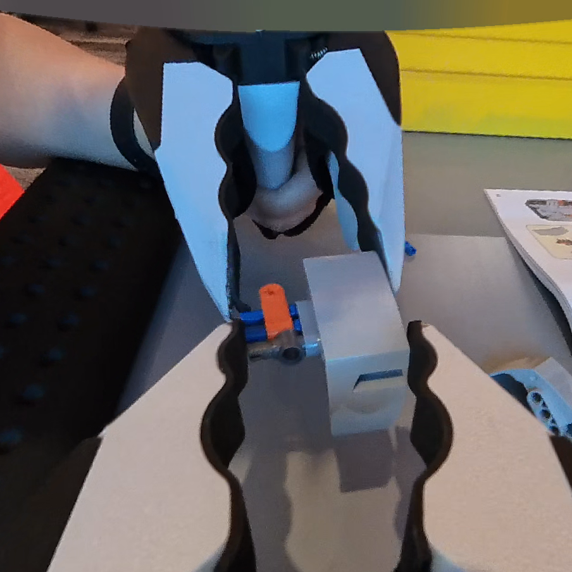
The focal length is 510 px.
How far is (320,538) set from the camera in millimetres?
176

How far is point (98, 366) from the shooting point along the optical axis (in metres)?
0.23

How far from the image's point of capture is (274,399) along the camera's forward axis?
9.06 inches

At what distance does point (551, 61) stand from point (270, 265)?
297mm

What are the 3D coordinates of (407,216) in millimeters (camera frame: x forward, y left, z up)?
(359, -87, 45)

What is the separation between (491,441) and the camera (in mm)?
84

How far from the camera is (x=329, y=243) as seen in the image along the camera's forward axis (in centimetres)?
33.5

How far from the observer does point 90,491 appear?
8.0cm

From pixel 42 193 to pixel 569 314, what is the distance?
0.31 metres

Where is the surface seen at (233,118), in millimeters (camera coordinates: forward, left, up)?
(197, 17, 57)

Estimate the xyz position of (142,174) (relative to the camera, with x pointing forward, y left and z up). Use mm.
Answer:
(359, 91, 68)

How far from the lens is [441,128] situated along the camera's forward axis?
18.43 inches

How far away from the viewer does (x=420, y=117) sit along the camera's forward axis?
0.46 metres

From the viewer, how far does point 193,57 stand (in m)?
0.21

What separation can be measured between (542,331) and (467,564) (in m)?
0.23
